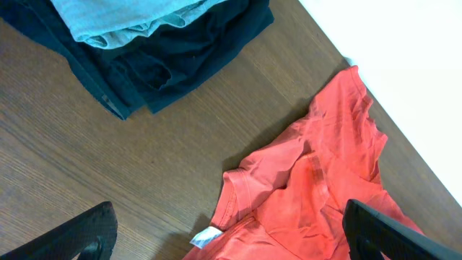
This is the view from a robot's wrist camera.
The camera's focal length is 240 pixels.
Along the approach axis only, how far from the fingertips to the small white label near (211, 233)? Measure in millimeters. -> 154 mm
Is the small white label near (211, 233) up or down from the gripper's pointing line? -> Down
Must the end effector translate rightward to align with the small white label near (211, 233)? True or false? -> False
